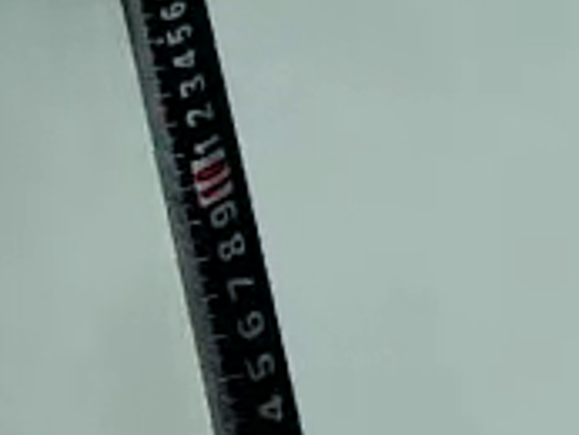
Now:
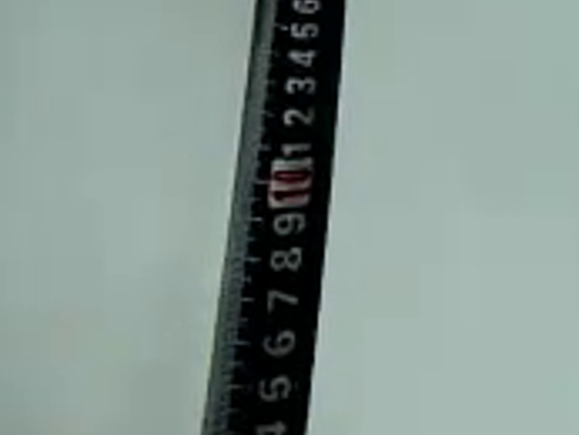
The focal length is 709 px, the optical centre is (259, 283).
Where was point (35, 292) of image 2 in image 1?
[17, 365]
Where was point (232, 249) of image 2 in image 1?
[182, 255]
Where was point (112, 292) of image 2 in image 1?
[85, 337]
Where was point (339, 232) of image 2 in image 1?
[283, 197]
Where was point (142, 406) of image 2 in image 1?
[149, 426]
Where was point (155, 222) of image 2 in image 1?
[102, 260]
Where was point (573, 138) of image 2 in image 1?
[498, 10]
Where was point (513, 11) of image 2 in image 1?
out of view
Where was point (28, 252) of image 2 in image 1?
out of view
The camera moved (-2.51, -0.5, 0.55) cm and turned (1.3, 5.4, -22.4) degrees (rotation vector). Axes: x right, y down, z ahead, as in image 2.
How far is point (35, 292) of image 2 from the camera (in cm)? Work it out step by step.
Same point in image 1: (17, 365)
Lens distortion: too large to triangulate
Depth by eye ≈ 13.6 cm
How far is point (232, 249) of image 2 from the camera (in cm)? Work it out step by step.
Same point in image 1: (182, 255)
Lens distortion: small
Corrected for the turn = (182, 255) rotated by (-1.3, -5.4, 22.4) degrees = (129, 230)
Shift in x = 129 - 232 = -103 px
Pixels from centre = 129 - 259 = -130 px
Depth = (focal length × move right - pixels from centre × move ahead) / shift = (709 × (-2.51) - (-130) × 0.55) / (-103) = (-1779.59 - (-71.5)) / (-103) = -1708.09 / (-103) = 16.6 cm
